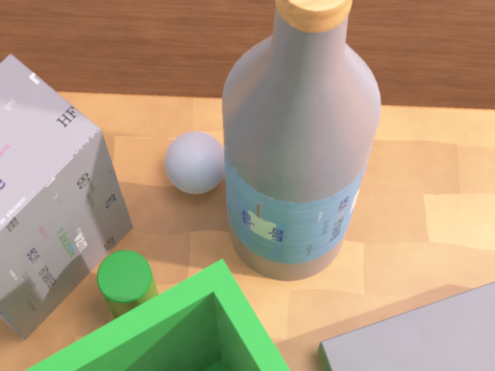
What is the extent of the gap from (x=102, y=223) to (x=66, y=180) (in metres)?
0.09

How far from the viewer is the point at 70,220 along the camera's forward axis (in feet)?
1.91

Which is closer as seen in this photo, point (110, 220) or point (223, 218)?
point (110, 220)

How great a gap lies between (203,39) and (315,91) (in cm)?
62.2

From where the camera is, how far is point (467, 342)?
627 mm

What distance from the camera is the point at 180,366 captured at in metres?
0.60

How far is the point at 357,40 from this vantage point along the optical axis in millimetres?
1053

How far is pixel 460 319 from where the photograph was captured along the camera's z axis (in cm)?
63.2

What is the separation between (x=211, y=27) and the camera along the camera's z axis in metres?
1.04

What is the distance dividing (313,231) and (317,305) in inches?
3.98

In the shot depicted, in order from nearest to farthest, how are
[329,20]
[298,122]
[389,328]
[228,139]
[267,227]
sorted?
[329,20] < [298,122] < [228,139] < [267,227] < [389,328]

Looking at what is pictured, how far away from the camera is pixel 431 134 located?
2.309 ft

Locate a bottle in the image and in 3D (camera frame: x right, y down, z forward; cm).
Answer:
(297, 141), at (2.2, -2.0, 47.8)

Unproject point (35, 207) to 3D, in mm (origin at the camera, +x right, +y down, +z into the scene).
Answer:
(-105, 11, 529)

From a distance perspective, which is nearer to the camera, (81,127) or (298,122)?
(298,122)

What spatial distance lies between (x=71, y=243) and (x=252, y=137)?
16.6cm

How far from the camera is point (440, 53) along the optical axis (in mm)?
1071

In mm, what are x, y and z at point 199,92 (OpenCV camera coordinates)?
(-53, -104, 1183)

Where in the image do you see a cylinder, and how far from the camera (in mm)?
(125,281), 601 mm
